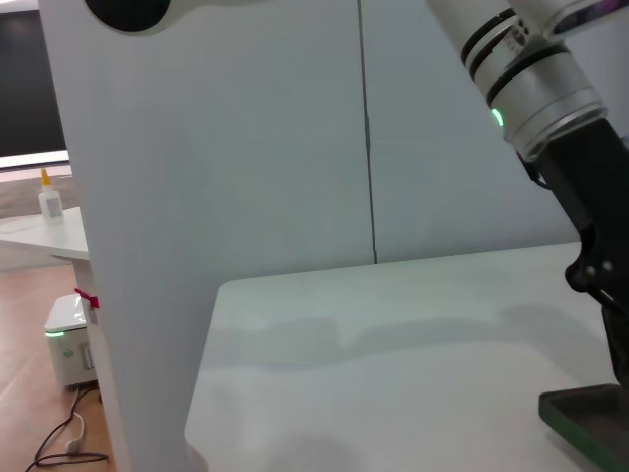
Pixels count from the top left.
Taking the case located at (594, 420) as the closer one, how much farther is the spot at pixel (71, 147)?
by 0.331 metres

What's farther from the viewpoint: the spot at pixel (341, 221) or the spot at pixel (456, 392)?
It would be the spot at pixel (341, 221).

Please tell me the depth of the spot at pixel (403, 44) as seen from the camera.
About 0.751 metres from the camera.

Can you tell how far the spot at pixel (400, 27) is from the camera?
The camera is 0.745 metres from the spot at pixel (400, 27).

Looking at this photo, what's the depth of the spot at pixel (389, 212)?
Its depth is about 0.812 metres.

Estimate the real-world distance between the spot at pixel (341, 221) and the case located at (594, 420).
roughly 0.449 metres

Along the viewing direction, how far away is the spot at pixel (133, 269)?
Close to 0.784 metres.

